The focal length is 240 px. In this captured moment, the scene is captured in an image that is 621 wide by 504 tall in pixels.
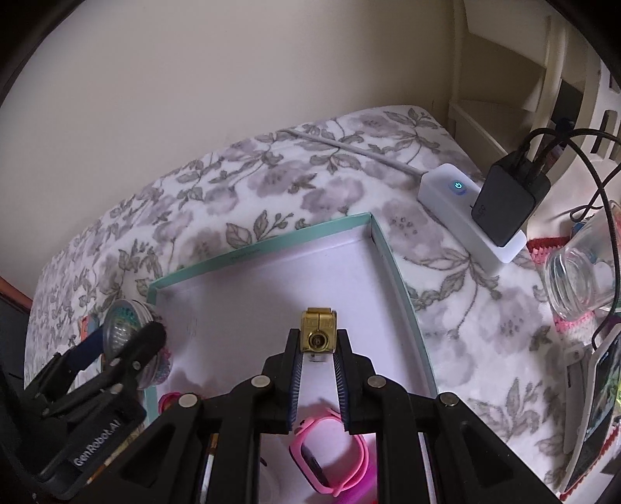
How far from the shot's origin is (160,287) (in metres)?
0.212

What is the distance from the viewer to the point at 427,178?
19.8 cm

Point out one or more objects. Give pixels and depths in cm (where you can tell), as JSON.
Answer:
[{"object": "glass jar", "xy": [578, 275]}, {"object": "pink watch", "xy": [330, 458], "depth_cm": 13.7}, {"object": "phone", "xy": [602, 419]}, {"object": "box", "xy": [264, 248], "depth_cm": 20.3}, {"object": "black charger", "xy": [505, 198], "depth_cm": 12.0}]

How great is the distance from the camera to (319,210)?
0.783 ft

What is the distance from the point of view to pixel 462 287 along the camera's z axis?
0.175 metres

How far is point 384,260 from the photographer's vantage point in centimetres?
19.0

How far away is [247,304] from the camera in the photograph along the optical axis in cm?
20.6

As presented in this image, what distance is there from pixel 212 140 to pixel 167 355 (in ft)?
1.163

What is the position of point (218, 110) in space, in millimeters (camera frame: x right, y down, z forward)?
(-156, -264, 298)

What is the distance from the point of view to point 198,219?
272mm

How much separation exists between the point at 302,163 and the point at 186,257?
0.594 feet

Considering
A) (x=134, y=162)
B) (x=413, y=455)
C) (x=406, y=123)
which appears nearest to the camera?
(x=413, y=455)

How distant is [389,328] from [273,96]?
366 millimetres

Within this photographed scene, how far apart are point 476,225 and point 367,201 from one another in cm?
11.1

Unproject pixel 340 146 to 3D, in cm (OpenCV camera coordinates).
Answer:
(3.3, -16.3, 27.5)

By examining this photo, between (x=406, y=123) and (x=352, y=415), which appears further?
(x=406, y=123)

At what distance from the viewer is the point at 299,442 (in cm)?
13.3

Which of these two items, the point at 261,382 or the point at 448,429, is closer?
the point at 448,429
